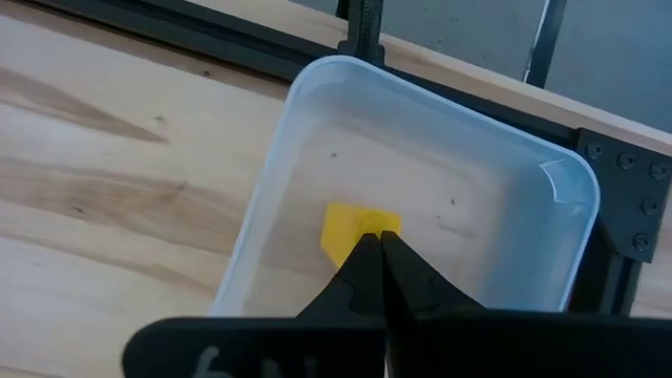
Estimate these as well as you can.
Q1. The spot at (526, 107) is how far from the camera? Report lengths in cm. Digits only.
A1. 19.4

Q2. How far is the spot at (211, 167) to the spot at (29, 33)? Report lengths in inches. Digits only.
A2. 4.1

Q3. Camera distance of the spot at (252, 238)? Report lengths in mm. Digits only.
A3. 177

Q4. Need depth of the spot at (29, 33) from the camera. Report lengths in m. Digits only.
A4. 0.162

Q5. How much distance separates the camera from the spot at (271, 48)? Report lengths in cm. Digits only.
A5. 16.6

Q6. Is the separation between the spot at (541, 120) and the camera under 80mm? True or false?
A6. False

